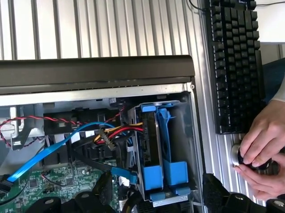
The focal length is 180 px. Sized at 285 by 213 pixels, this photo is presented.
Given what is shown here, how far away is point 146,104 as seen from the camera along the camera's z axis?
0.211m

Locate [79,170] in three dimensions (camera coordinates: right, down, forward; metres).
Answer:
(-0.113, 0.113, 0.314)

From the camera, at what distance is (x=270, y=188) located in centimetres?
36.5

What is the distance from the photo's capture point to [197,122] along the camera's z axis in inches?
8.13

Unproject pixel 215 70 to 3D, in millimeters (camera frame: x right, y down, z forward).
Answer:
(162, -84, 388)

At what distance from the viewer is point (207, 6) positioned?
403 millimetres

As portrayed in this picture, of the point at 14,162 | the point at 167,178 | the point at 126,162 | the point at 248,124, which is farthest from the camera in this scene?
the point at 248,124

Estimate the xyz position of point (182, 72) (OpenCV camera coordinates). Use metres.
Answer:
(0.047, -0.043, 0.206)

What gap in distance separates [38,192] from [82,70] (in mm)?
246

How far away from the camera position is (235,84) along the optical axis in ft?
1.240

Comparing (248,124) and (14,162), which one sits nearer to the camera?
(14,162)

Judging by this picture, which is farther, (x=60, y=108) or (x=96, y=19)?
(x=96, y=19)

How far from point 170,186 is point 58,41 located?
33.6cm

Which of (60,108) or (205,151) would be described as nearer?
(60,108)

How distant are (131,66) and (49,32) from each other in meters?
0.250

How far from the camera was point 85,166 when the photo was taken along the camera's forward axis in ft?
1.040

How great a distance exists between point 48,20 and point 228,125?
431 millimetres

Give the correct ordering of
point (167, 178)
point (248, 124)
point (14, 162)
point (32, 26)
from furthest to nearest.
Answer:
point (248, 124)
point (32, 26)
point (14, 162)
point (167, 178)

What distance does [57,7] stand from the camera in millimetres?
352

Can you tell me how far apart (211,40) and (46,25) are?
0.351m

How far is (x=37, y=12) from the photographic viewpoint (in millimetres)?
343

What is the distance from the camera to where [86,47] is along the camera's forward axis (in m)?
0.356

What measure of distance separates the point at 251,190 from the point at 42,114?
46.7 centimetres
